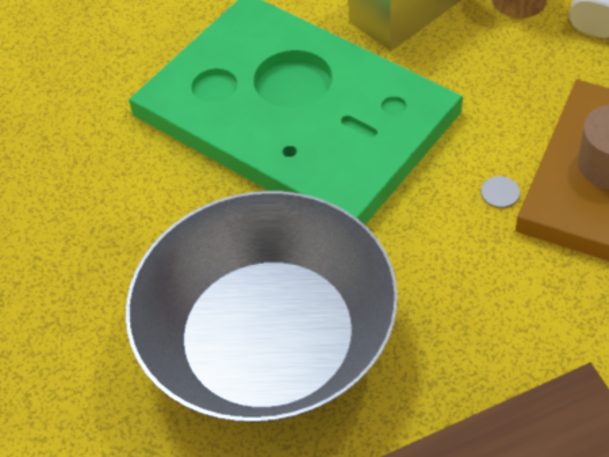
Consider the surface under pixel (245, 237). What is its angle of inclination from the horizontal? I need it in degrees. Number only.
51
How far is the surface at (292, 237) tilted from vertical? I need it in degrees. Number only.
40
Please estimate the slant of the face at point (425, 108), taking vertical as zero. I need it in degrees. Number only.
90
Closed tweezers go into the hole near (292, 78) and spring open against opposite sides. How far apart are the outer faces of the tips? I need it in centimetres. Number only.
4.2
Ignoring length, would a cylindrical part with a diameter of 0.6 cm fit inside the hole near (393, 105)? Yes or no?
yes
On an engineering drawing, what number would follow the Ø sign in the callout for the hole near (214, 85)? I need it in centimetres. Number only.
2.4
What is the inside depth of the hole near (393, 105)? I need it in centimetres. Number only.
0.3
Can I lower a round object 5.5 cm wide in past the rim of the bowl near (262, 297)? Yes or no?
yes
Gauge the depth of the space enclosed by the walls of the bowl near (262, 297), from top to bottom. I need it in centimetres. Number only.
2.8
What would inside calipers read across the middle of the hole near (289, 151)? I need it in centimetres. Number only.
0.8
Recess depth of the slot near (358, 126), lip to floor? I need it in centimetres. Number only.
0.4
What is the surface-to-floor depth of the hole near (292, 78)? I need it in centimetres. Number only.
0.9
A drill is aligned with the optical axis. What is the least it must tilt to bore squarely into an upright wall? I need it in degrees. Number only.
54
